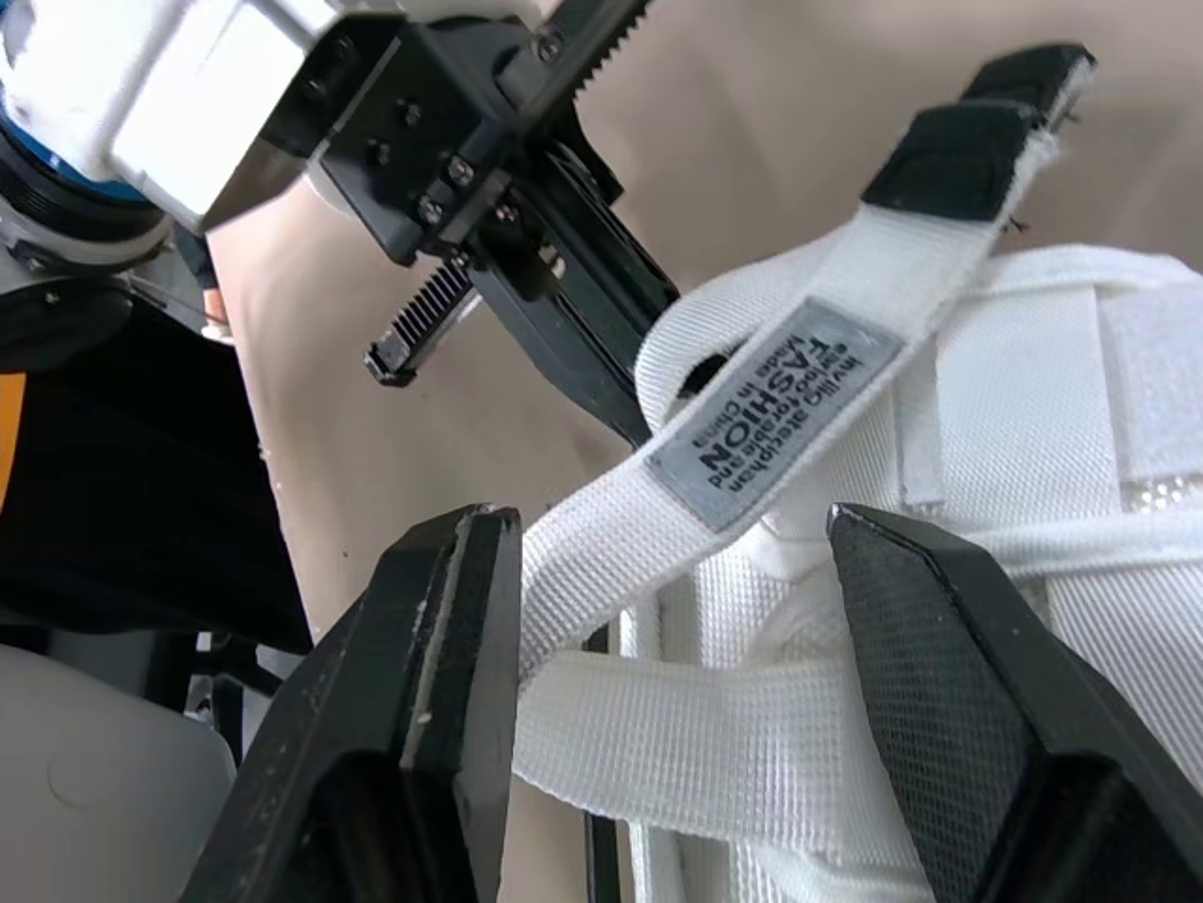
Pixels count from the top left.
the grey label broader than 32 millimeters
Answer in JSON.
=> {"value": false}
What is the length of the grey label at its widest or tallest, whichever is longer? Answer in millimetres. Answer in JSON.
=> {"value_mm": 34}
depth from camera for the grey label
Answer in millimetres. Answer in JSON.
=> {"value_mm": 99}
